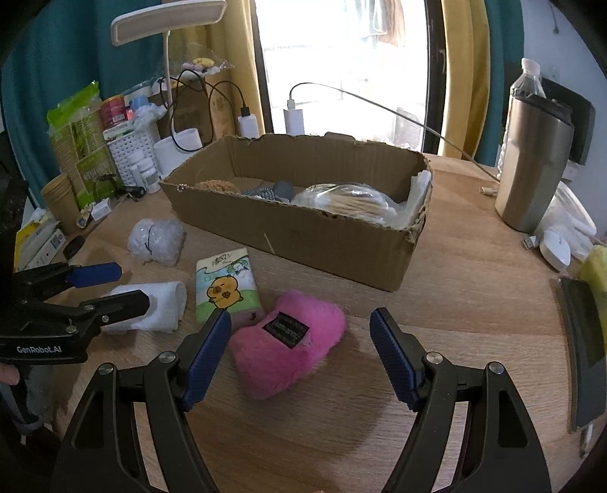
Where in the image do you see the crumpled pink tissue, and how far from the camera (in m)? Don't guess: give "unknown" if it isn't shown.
unknown
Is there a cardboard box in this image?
yes
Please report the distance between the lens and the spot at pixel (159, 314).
~0.156 metres
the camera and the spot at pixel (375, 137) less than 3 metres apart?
yes
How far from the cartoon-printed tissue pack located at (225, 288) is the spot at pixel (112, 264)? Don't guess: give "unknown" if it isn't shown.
~0.130 metres
